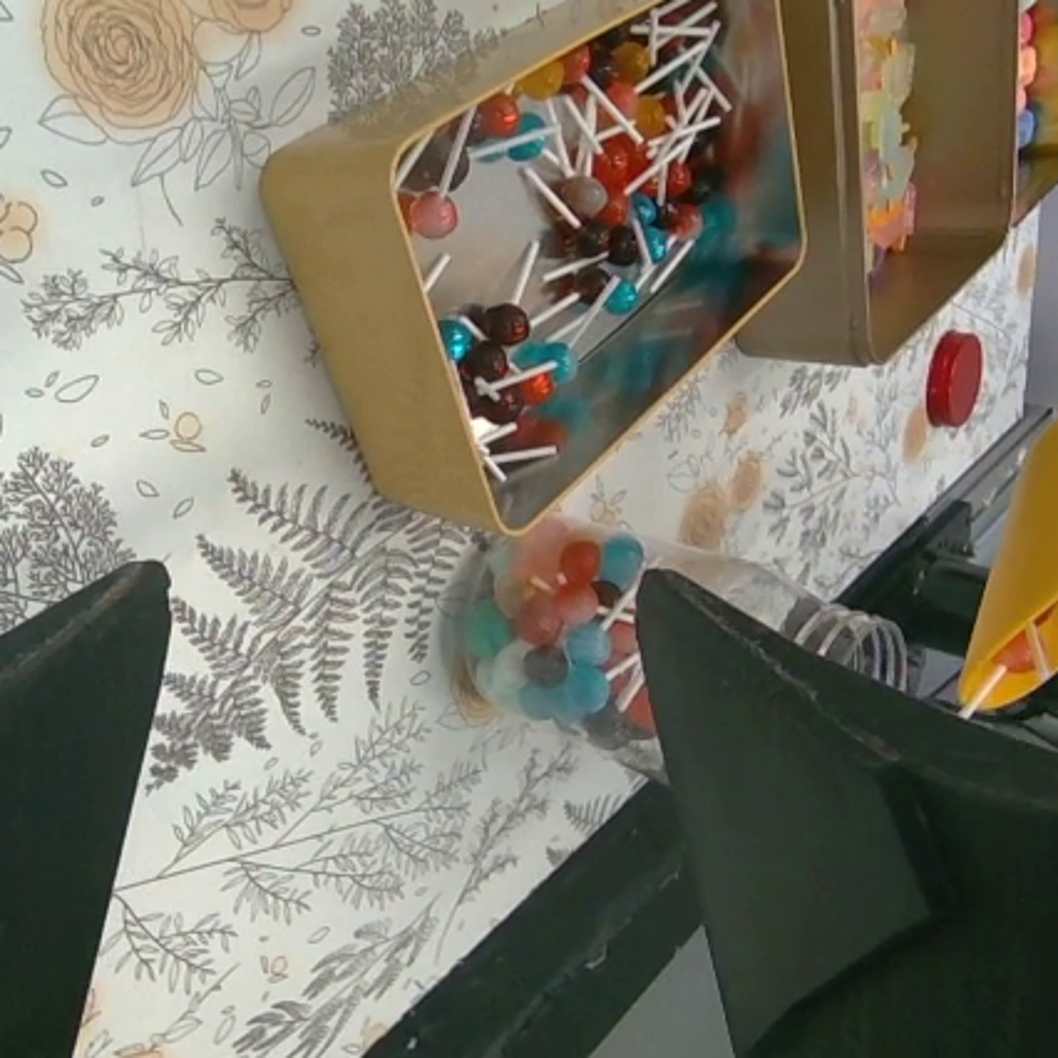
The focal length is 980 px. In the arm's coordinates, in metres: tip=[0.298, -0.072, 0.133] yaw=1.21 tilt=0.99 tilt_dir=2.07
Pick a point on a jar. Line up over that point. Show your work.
Jar: pixel (547, 642)
Going straight down, the gripper lands at: (62, 478)
Error right in the image ≈ 0.137 m
Error up in the image ≈ -0.066 m
Image right, in the arm's axes = (cos(yaw), sin(yaw)) = (cos(1.21), sin(1.21)) = (0.353, 0.936)
Image up, in the arm's axes = (-sin(yaw), cos(yaw)) = (-0.936, 0.353)
Move = error right × image right + error up × image up = 0.137 × (0.353, 0.936) + (-0.066) × (-0.936, 0.353) = (0.110, 0.105) m
Target = tip + move = (0.298, -0.072) + (0.110, 0.105) = (0.408, 0.033) m
Length of the move = √(0.110² + 0.105²) = 0.152 m
Lined up before the move (within 0.02 m)? 0.152 ≥ 0.02, so no
